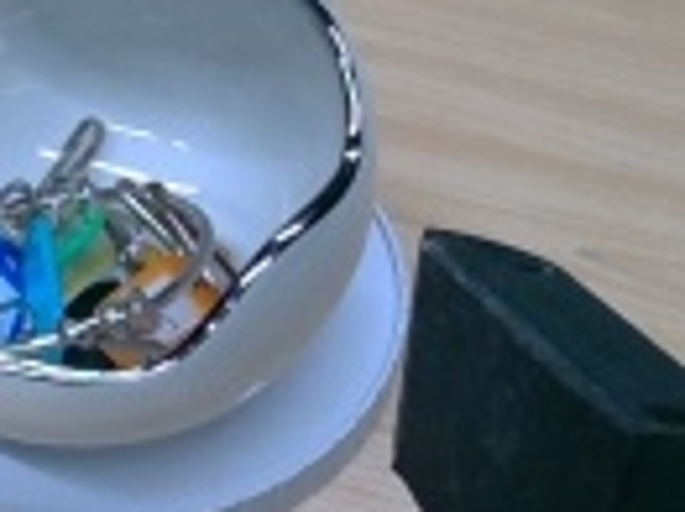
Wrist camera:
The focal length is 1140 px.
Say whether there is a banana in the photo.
No, there isn't.
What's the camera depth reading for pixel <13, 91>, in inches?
12.3 inches from the camera.
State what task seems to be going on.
Possibly reaching for keys in a bowl.
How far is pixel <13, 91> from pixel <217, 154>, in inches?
My estimate is 2.4 inches.
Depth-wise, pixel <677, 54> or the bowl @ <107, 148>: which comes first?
The bowl @ <107, 148>.
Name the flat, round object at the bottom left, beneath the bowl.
A white plate or saucer.
